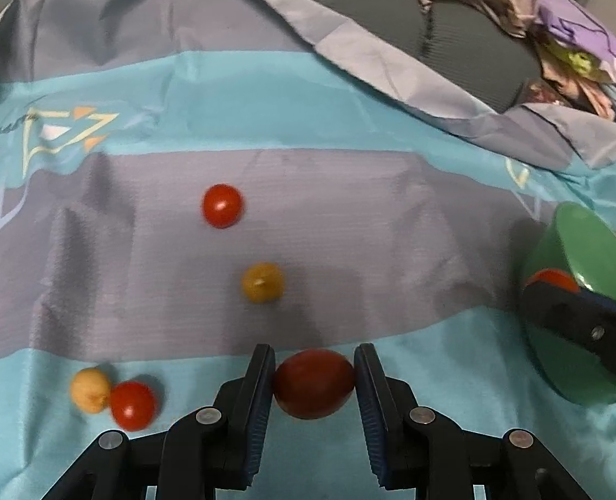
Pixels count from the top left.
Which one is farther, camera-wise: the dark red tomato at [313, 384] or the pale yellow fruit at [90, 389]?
Probably the pale yellow fruit.
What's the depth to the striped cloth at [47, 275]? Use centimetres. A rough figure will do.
16 centimetres or so.
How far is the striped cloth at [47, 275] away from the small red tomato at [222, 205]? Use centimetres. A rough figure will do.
Just about 13 centimetres.
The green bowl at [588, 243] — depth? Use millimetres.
I'd estimate 273 millimetres.
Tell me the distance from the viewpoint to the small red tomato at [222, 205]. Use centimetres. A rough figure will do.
It's about 23 centimetres away.
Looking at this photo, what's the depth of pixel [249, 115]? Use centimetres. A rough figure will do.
About 33 centimetres.
